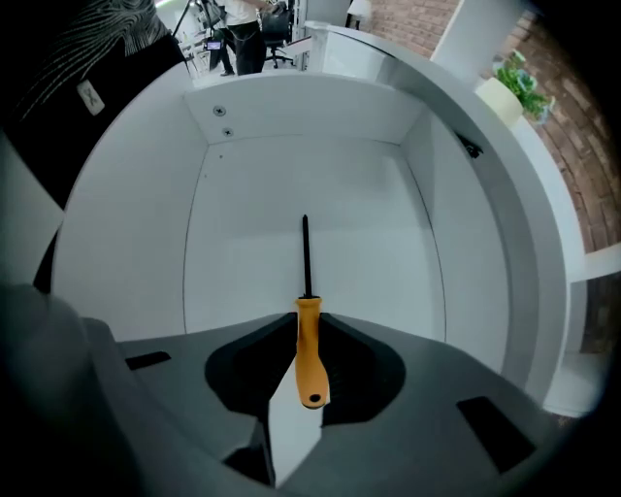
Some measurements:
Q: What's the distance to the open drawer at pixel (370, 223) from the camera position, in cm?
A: 15.0 cm
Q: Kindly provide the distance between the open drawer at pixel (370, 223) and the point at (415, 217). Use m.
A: 0.066 m
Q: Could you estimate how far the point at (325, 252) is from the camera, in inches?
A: 5.5 in
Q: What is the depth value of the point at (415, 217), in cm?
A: 15.4 cm
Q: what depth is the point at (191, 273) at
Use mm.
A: 130 mm
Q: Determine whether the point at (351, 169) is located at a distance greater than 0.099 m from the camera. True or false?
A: true
